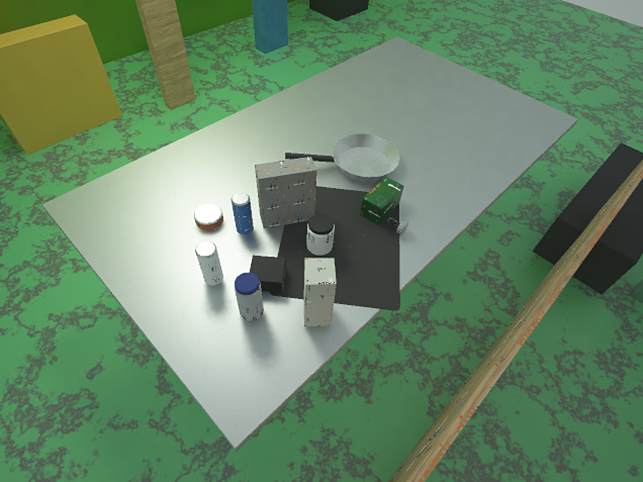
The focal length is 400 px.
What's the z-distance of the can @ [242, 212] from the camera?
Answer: Around 1.15 m.
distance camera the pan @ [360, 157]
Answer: Around 1.48 m.
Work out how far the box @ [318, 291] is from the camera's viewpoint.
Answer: Around 0.91 m.
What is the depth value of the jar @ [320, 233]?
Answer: Around 1.11 m.
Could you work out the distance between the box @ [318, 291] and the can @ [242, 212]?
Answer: Around 0.37 m.
